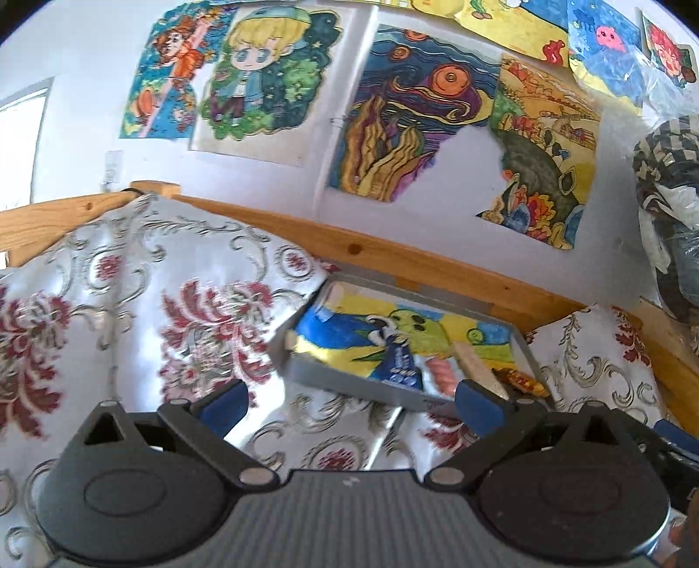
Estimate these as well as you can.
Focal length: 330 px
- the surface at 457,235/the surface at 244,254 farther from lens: The surface at 457,235
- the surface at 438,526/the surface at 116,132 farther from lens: The surface at 116,132
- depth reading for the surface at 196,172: 59.1 cm
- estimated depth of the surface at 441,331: 54.0 cm
